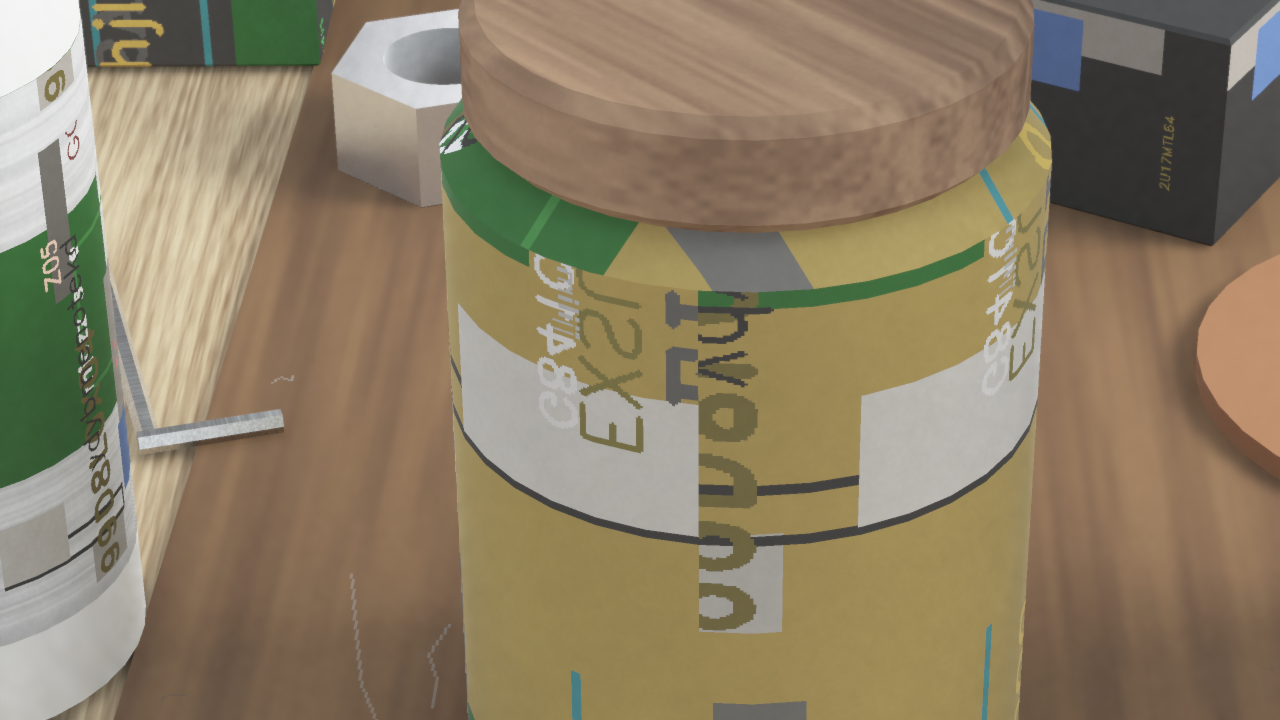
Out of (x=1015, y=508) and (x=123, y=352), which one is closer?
(x=1015, y=508)

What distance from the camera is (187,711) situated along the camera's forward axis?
0.46 meters

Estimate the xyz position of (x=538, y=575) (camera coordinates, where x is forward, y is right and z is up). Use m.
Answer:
(0.405, -0.013, -0.027)

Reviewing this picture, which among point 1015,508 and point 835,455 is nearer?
point 835,455

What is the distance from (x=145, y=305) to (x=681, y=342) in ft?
0.69

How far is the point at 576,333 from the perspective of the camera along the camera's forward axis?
0.38 m

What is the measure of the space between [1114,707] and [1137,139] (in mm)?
144

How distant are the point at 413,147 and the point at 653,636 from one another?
0.675ft

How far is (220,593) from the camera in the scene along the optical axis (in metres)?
0.49

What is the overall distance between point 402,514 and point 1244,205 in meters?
0.17

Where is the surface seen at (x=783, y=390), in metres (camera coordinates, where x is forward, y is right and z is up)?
(0.379, 0.017, -0.004)

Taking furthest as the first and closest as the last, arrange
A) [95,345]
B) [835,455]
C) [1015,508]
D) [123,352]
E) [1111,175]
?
[1111,175] > [123,352] > [95,345] > [1015,508] > [835,455]

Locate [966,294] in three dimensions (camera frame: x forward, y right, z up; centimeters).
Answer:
(38.3, 3.9, 0.8)

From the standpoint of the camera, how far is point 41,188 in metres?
0.43

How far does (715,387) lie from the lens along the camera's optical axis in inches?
14.92

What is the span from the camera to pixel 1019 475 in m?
0.41

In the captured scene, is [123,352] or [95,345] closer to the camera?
[95,345]

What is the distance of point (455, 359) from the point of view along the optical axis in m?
0.41

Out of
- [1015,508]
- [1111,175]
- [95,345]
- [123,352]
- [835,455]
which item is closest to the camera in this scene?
[835,455]

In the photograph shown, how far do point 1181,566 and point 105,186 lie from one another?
22.4 cm

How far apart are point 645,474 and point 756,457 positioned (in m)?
0.01

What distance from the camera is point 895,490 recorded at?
39.1 cm

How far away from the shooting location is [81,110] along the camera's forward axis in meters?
0.43
